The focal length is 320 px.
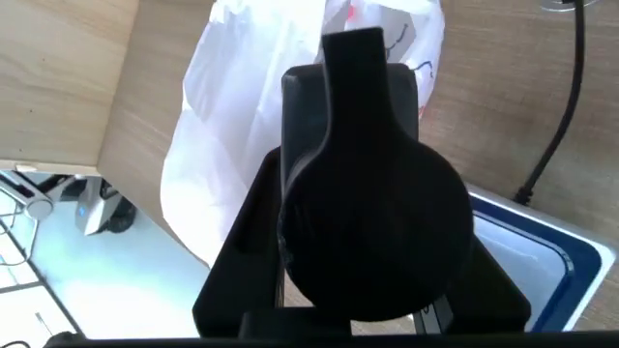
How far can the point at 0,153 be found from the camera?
18.24 inches

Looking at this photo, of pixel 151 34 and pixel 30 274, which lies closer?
pixel 151 34

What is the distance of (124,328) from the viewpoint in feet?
5.68

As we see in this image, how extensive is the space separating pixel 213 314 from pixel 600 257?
0.19m

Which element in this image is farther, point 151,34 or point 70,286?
point 70,286

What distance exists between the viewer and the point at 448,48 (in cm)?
26.9

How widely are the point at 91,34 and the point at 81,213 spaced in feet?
4.61

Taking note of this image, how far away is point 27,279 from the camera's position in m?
2.29

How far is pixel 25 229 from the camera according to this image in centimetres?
249.9

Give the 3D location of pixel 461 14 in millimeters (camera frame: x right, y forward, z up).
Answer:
(130, 265, 135)

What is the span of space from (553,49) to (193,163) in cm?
32.4

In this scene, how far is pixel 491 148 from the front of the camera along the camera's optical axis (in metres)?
0.24

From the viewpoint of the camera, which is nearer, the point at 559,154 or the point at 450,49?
the point at 559,154

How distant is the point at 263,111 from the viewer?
0.34 m

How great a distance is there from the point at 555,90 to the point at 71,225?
2687mm

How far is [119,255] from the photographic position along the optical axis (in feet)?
5.95

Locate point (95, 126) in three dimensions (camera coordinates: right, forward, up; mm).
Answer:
(-372, 545, 84)
